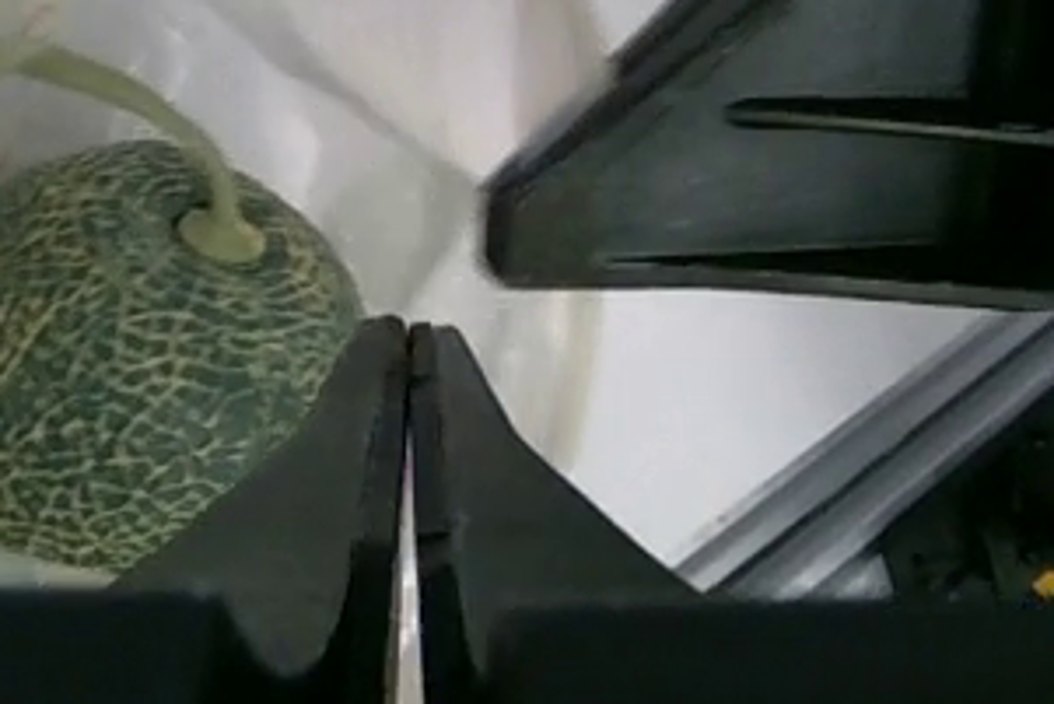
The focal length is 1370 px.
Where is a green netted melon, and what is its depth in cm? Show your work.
Location: (99, 373)
Opposite edges: (0, 543), (203, 191)
Size in the image = √((203 − 0)² + (543 − 191)²) = 406 px
Actual size ≈ 9.2 cm
Distance = focal length × actual size ÷ size in the image = 1370 × 9.2 ÷ 406 = 31.0 cm
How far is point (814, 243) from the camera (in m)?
0.190
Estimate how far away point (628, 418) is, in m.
0.529
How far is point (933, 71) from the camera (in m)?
0.187
